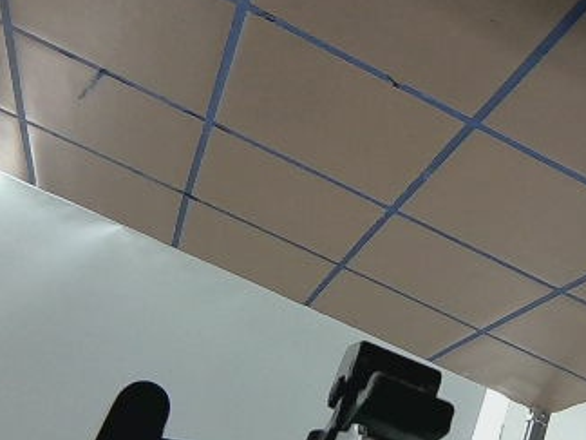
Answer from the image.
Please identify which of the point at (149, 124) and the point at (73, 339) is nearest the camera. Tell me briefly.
the point at (149, 124)
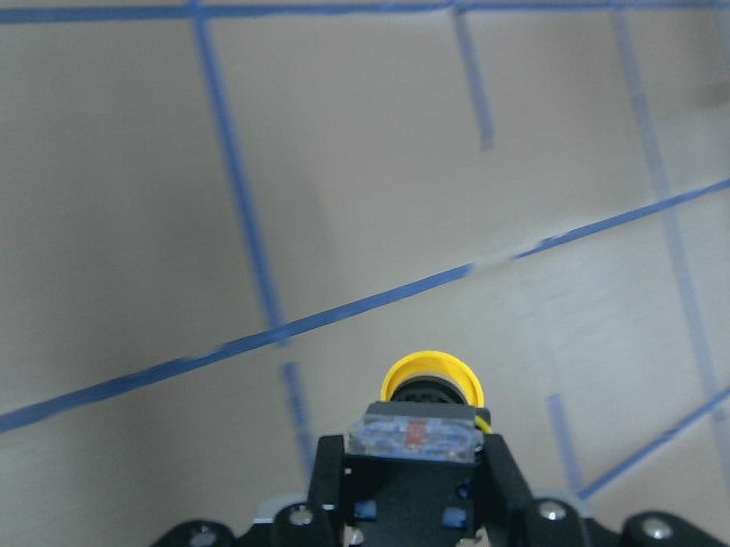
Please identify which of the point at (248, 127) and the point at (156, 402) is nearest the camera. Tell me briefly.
the point at (156, 402)
